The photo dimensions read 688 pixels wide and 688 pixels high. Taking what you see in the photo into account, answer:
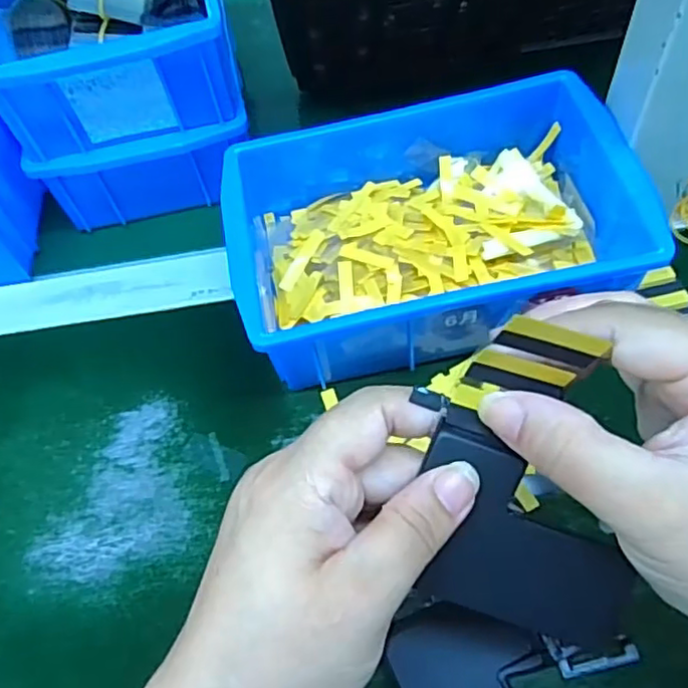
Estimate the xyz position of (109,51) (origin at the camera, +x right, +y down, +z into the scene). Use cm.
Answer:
(-11.8, -14.8, 32.7)

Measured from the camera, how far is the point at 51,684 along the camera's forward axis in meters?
0.278

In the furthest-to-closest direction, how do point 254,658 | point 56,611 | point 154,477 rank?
point 154,477
point 56,611
point 254,658

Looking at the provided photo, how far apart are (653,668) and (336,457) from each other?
173 mm

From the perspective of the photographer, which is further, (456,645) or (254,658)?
(456,645)

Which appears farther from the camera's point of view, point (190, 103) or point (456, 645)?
point (190, 103)

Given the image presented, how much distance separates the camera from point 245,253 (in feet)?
1.037

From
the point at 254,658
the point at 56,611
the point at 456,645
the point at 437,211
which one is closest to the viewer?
the point at 254,658

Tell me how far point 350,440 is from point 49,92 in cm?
26.6

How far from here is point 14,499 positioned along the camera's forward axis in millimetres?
323

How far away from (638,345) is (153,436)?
9.72 inches

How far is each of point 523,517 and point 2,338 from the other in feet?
1.033

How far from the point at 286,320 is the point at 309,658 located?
0.206m

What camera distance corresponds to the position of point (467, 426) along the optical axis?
0.200m

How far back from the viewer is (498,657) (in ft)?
0.830

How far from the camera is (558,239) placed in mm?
342

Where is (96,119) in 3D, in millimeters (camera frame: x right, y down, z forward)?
(-137, -124, 357)

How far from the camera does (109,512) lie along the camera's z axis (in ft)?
1.035

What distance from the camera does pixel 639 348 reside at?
0.174 meters

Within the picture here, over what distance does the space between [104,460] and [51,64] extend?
0.661 ft

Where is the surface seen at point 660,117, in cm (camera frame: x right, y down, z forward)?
(14.8, -10.6, 30.4)

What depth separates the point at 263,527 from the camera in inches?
6.87

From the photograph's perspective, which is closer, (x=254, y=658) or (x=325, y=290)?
(x=254, y=658)
